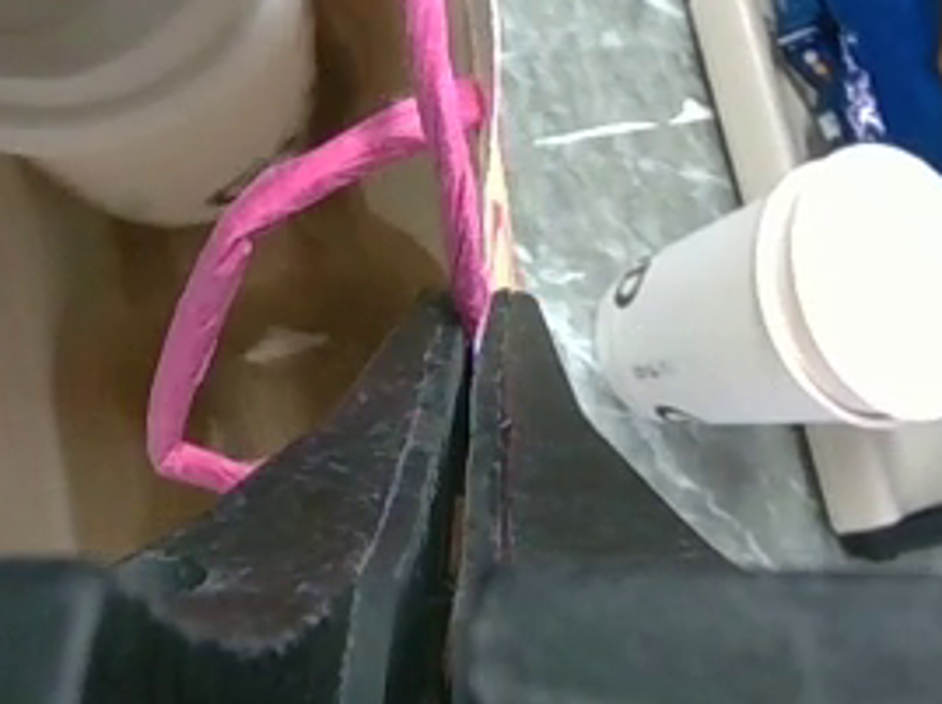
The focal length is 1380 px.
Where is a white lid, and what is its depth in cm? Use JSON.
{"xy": [891, 295], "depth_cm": 43.4}
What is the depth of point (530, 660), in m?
0.032
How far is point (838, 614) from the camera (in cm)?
3.3
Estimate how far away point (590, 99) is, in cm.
55.2
